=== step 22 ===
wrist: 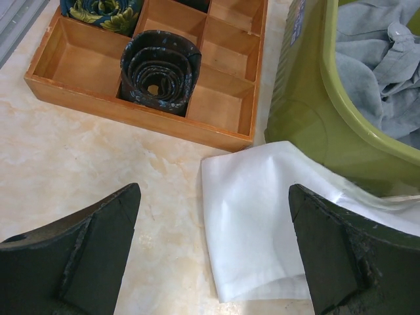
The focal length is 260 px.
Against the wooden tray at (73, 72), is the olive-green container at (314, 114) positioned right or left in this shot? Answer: Right.
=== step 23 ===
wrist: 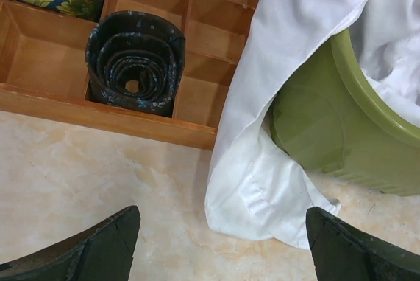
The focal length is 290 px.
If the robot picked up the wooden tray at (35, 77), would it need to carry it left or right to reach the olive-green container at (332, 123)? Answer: Right.
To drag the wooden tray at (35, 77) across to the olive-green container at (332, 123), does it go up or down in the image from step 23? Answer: Down.
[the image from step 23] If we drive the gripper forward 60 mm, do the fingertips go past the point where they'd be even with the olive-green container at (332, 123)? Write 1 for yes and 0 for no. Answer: 0
